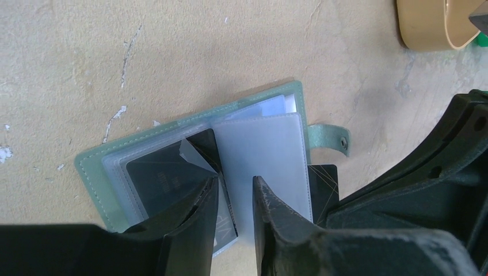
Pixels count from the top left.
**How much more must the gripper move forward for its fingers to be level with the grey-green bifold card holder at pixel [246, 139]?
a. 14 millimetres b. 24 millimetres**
b.

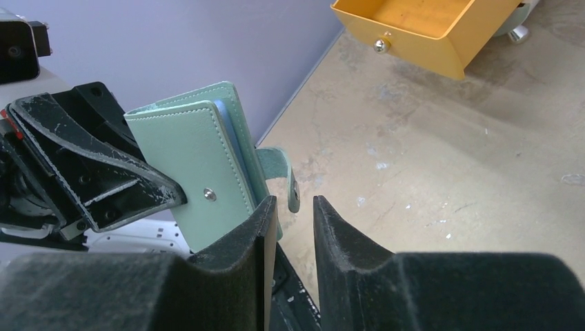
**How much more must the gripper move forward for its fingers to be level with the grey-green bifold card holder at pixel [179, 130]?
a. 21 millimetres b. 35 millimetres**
b.

